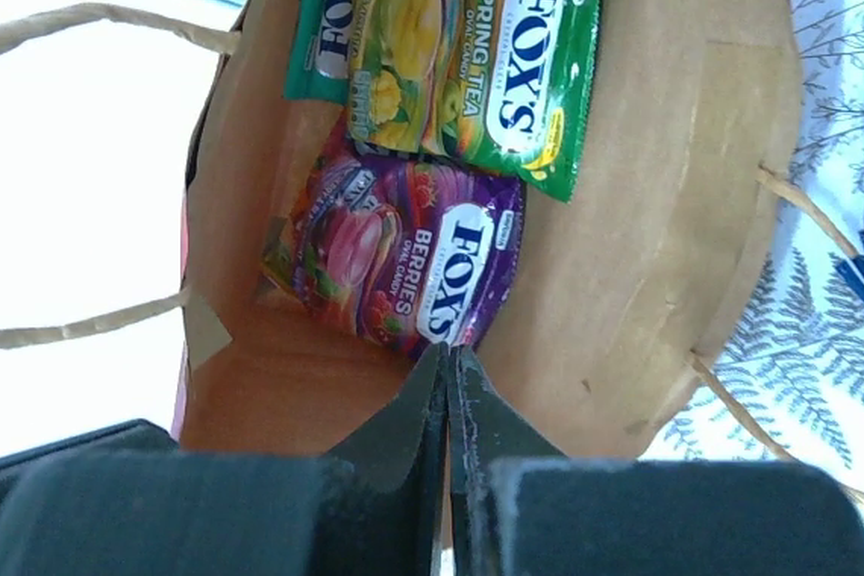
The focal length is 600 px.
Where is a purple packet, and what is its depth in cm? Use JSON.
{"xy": [394, 247], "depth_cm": 36.8}
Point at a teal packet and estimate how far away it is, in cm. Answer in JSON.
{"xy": [317, 75], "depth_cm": 37.7}
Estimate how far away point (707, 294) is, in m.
0.23
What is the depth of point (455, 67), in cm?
33.1
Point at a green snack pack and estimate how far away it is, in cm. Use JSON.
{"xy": [472, 40], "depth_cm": 32.1}
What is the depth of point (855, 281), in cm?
17.7
